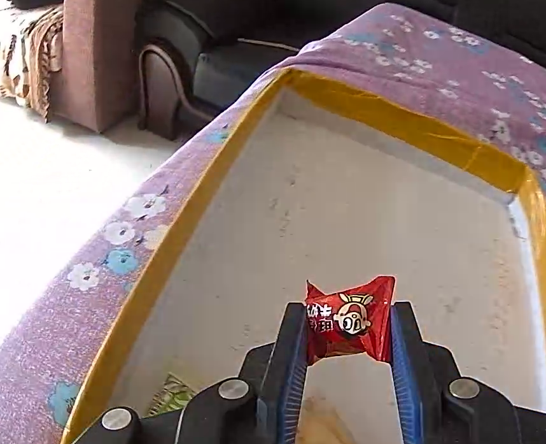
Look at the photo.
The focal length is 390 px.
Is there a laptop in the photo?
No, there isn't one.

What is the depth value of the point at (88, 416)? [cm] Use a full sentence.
Seen from the camera, the point at (88, 416) lies at a depth of 12.0 cm.

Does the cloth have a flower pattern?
Yes, the cloth is printed with flowers.

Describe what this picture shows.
A gripper holds a small red wrapped packet with a cartoon face over a shallow white box edged in yellow tape, which rests on a purple floral cloth.

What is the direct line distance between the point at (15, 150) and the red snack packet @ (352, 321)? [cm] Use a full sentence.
The actual distance between the point at (15, 150) and the red snack packet @ (352, 321) is close to 157.2 cm.

